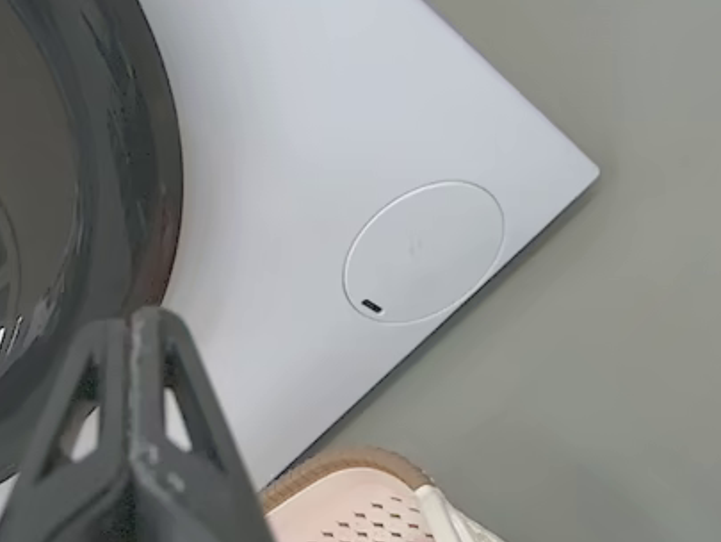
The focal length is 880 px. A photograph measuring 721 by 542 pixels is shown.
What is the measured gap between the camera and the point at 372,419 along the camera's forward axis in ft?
2.174

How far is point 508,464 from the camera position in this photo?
588mm

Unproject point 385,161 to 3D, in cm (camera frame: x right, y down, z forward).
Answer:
(1.3, -6.1, 50.8)

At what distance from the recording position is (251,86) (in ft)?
1.454

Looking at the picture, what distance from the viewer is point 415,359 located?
66.0cm

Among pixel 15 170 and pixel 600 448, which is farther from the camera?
pixel 600 448

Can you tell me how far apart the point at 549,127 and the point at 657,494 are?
20.3 cm

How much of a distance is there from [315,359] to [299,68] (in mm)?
210

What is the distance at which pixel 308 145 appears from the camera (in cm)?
48.1

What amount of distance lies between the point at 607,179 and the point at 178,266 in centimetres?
28.7

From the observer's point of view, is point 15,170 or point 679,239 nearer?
point 15,170

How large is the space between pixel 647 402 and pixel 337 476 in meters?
0.184

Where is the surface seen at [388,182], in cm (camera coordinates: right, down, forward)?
(1.5, -5.0, 51.9)

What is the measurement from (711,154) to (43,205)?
39.4 centimetres

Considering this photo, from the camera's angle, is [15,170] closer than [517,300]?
Yes

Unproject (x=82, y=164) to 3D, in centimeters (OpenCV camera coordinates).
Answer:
(-13.1, -5.0, 40.6)

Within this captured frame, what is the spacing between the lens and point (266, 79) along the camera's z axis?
44.5 cm

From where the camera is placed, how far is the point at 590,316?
23.46 inches

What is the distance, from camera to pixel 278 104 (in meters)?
0.456

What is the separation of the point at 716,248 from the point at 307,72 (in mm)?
260

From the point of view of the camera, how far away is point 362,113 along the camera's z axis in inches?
19.03
